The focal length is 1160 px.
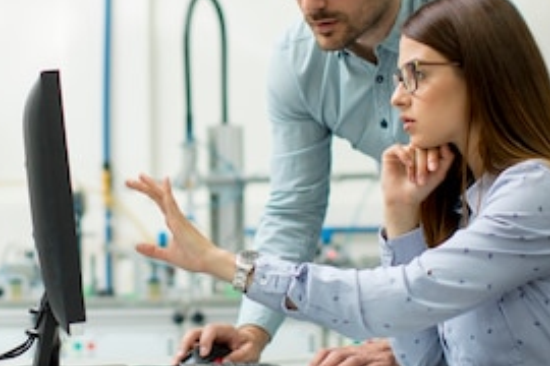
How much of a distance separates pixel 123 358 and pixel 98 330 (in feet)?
0.34

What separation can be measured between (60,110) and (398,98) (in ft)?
1.75

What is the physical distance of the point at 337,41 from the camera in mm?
2004

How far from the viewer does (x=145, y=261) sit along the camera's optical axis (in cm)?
328

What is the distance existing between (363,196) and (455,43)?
220 centimetres

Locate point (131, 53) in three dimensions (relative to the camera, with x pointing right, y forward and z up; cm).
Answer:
(-47, 380, 43)

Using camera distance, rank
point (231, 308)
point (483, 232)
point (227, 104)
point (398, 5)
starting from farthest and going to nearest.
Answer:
point (227, 104) > point (231, 308) > point (398, 5) > point (483, 232)

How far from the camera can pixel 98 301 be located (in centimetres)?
305

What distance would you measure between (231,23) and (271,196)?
5.76ft

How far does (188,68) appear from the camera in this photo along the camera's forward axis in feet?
11.3

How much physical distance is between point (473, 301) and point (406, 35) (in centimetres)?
41

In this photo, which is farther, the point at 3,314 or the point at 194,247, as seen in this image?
the point at 3,314

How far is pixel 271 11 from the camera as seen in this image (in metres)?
3.85

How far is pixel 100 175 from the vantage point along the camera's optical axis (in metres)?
3.74

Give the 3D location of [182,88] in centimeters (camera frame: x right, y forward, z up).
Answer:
(-31, 383, 31)

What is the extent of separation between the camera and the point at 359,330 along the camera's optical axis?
1.60 metres

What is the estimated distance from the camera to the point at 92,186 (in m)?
3.75

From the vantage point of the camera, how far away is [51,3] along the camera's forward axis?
3802 millimetres

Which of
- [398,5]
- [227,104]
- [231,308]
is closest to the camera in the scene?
[398,5]

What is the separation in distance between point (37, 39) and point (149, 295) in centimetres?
113

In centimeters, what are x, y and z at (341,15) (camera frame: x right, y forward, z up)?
(11, 199, 29)

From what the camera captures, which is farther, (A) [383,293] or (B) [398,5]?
(B) [398,5]
